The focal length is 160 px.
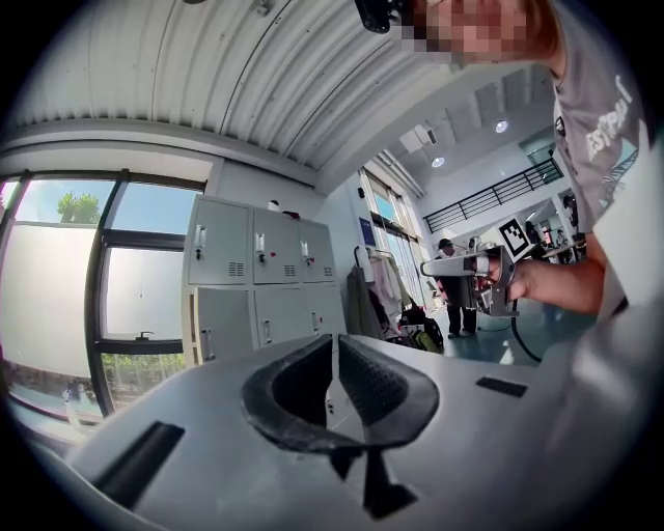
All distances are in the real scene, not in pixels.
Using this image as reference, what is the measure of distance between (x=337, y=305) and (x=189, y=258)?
864 mm

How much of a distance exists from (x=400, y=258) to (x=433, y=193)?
4.36 metres

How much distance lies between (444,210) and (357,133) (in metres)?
6.04

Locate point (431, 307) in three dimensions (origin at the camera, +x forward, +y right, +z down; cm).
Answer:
(441.2, 310.9, 141.6)

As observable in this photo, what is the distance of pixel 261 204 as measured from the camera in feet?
4.43

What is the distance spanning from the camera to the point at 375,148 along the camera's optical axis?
1.39 metres

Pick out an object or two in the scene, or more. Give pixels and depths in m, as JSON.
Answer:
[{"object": "lockers", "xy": [259, 278], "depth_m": 0.725}]

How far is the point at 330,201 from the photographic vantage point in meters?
2.06

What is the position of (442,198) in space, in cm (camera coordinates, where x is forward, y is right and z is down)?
(550.2, 456.4, -270.0)

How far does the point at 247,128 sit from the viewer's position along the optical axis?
43.44 inches

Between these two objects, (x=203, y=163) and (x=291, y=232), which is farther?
(x=203, y=163)

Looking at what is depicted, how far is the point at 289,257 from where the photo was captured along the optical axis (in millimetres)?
880

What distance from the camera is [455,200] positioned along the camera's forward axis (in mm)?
5077

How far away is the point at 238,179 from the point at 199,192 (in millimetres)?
454

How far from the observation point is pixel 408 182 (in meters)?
5.37

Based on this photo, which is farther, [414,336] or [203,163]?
[414,336]

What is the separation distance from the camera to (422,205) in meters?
6.23
